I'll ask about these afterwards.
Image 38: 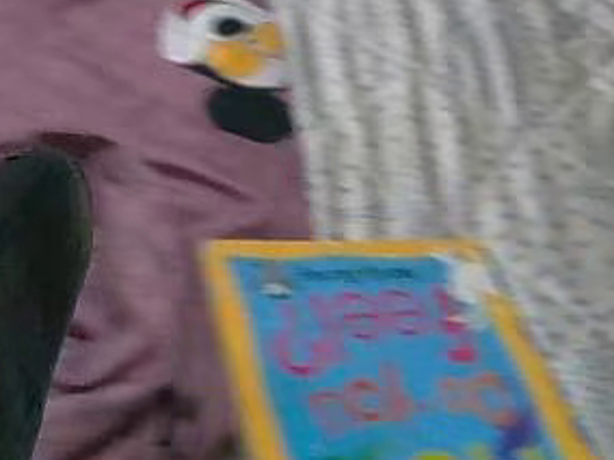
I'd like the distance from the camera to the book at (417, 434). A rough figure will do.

38 centimetres

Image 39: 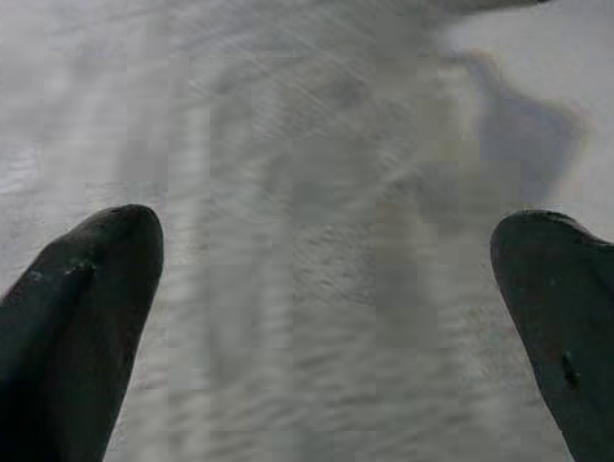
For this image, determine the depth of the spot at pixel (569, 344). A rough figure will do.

8 centimetres

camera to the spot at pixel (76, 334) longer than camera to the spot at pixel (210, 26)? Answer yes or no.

no

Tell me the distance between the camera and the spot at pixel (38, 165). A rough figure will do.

44 centimetres

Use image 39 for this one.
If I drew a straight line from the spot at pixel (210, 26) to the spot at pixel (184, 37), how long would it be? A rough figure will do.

4 centimetres

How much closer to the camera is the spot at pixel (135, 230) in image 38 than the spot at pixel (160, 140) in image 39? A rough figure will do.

12 centimetres

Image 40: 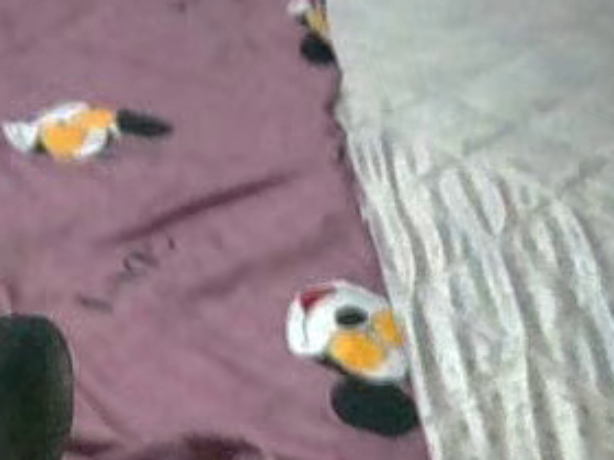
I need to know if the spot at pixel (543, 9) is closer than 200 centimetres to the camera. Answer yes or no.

yes

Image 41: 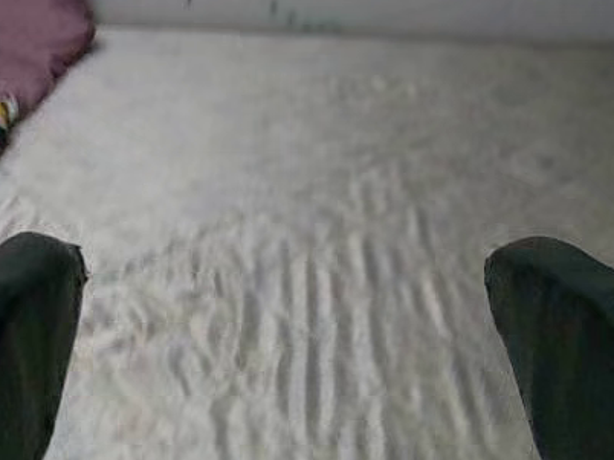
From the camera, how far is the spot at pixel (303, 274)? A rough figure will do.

69 centimetres

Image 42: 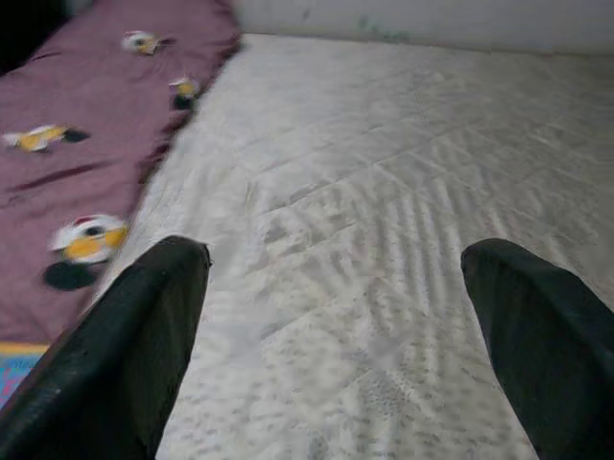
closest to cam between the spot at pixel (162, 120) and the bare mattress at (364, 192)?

the bare mattress at (364, 192)

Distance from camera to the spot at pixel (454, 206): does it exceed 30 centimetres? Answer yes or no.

yes

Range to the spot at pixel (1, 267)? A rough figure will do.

48 centimetres

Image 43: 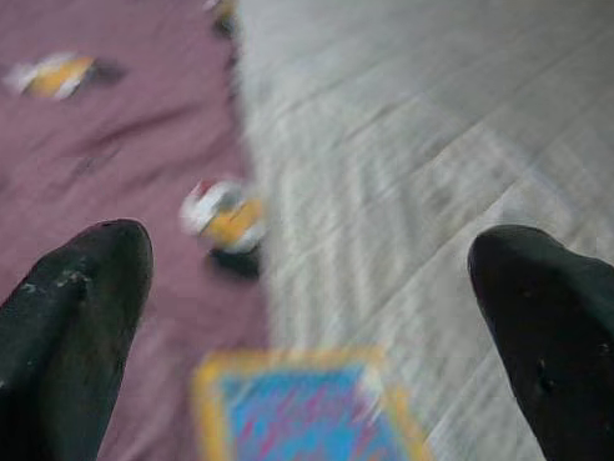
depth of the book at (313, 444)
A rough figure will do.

35 centimetres

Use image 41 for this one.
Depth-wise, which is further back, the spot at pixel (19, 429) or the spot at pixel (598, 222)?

the spot at pixel (598, 222)

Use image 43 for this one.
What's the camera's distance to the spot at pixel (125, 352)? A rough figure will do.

9 centimetres

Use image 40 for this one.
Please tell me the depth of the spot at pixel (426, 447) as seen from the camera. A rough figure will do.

51 centimetres

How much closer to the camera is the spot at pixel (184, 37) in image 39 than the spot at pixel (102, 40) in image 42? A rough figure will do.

40 centimetres

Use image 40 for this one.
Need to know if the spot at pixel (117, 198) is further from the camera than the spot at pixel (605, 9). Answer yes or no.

no

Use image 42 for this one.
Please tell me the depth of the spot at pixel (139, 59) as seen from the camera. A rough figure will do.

98 centimetres

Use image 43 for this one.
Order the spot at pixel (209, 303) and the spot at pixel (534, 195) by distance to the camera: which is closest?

the spot at pixel (209, 303)

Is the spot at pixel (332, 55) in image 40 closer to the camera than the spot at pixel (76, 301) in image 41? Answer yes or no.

no

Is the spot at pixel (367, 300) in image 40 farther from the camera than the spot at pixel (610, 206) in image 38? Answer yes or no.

yes

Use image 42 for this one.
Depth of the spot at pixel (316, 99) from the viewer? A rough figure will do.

92 centimetres

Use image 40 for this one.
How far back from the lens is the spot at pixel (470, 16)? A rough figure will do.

107 centimetres

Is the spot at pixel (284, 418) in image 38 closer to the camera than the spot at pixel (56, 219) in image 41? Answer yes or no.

yes

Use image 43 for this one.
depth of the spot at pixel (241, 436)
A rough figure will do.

34 centimetres

